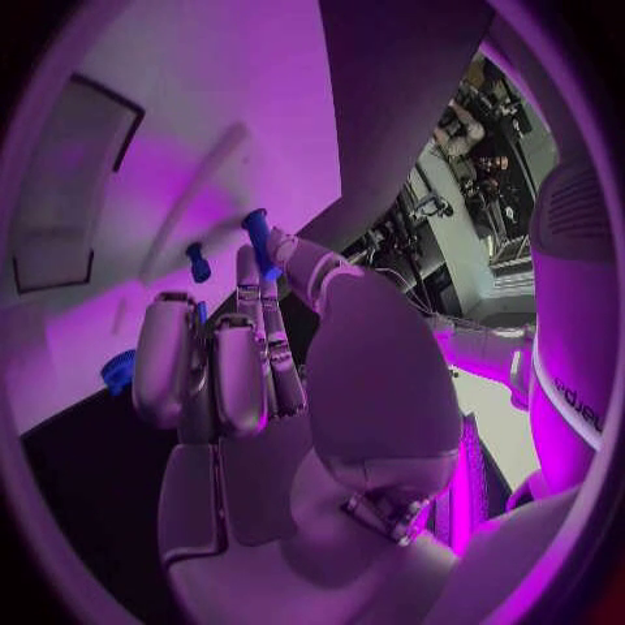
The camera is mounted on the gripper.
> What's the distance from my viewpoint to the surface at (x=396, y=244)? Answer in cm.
The surface at (x=396, y=244) sits about 54.4 cm away.
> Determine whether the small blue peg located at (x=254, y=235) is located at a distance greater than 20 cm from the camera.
No.
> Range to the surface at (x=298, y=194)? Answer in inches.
It's roughly 5.9 in from the lens.
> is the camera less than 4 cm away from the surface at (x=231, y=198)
No.
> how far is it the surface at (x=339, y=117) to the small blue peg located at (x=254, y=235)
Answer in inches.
3.6 in or so.
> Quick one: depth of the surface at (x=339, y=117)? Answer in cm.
About 9.2 cm.
